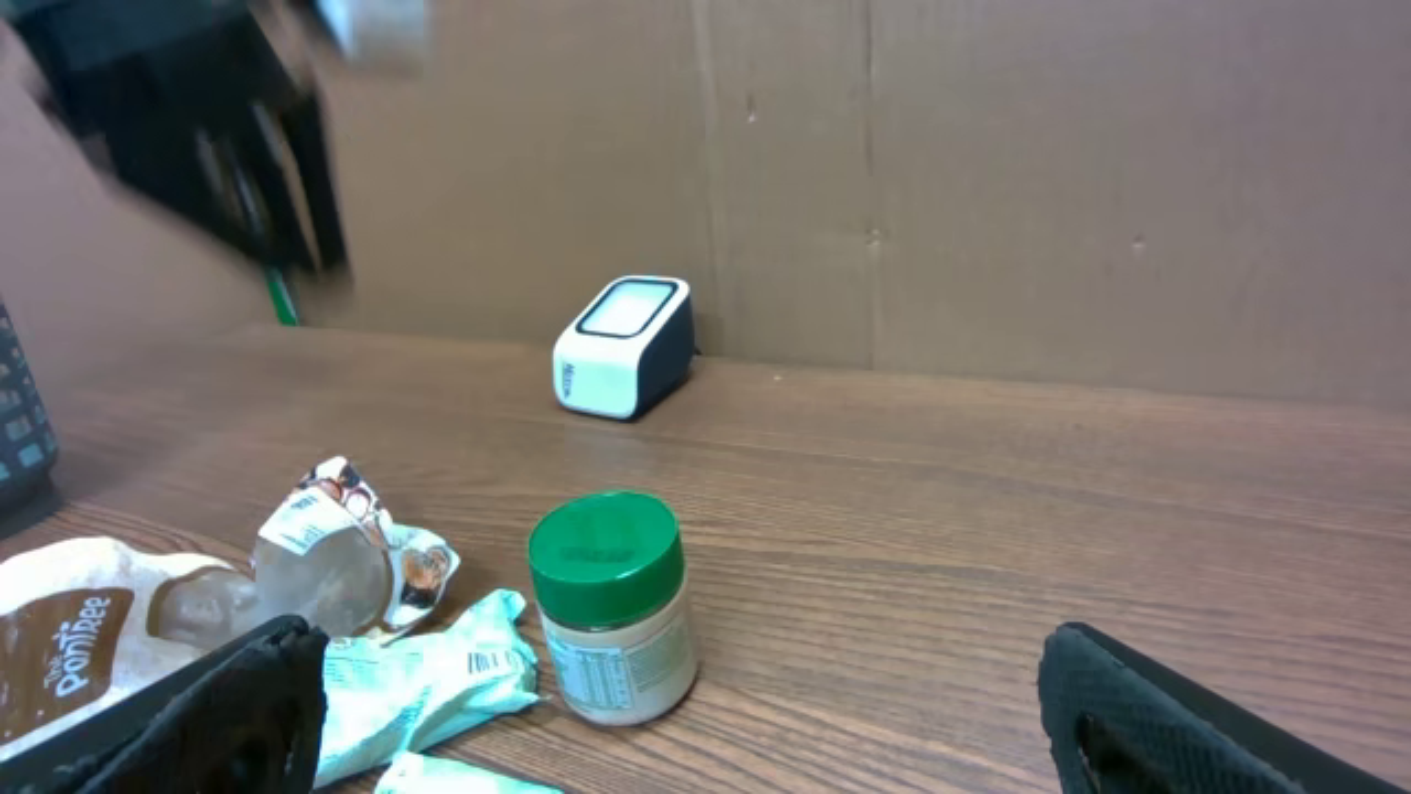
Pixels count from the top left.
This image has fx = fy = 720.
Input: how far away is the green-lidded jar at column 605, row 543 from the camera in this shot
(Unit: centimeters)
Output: 30.3 cm
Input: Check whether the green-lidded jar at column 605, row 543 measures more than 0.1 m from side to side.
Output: no
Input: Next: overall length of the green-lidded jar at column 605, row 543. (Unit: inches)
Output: 4.0 in
